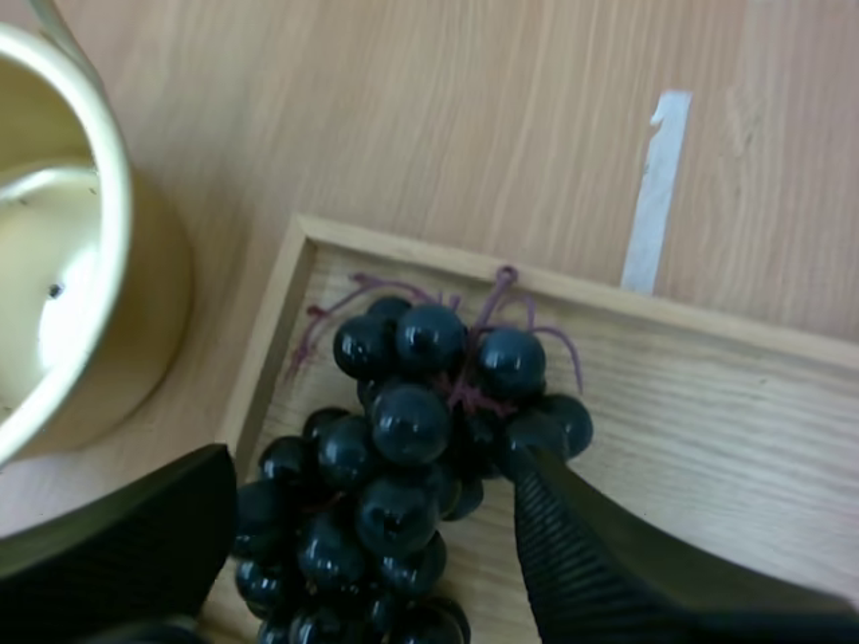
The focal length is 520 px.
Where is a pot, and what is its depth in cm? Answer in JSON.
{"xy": [67, 269], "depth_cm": 22.7}
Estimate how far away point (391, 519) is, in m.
0.13
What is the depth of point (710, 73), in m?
0.21
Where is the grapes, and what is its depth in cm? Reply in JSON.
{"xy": [404, 455], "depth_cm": 13.3}
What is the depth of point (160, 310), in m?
0.19
